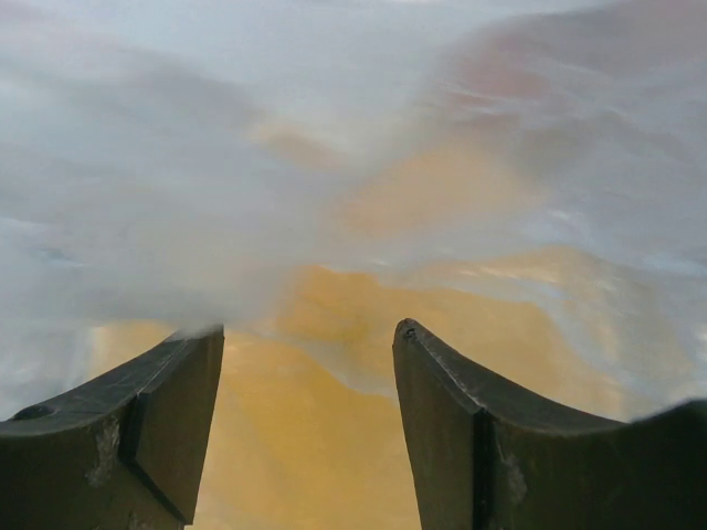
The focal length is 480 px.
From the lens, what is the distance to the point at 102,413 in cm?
7.1

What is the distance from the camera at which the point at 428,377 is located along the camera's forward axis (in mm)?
107

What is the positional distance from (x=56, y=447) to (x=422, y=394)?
7.9 centimetres

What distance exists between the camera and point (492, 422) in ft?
0.236

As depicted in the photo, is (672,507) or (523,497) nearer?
(672,507)

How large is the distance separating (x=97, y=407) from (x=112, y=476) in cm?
1.2

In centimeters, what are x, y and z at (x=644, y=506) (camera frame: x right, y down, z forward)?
(2.6, 2.2, 4.5)

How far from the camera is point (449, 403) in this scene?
9.1 cm

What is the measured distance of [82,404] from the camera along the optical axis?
7.7 cm

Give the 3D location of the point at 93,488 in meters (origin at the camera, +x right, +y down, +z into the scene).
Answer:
(-0.035, 0.030, 0.062)

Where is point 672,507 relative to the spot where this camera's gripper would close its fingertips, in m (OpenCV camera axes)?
(0.042, 0.000, -0.107)

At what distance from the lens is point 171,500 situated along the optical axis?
96mm

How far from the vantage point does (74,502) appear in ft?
0.190

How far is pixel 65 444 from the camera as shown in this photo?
0.055 m

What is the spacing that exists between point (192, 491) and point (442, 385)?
0.068 m

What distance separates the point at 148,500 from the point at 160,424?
0.014m

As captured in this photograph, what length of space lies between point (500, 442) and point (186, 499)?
0.078 meters

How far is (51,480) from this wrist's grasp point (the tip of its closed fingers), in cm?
9.9

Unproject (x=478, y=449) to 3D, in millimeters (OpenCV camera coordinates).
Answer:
(20, 29, 76)

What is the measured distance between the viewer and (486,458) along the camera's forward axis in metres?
0.073

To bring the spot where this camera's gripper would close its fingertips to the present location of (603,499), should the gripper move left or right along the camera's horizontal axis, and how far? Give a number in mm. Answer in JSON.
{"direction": "right", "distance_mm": 41}
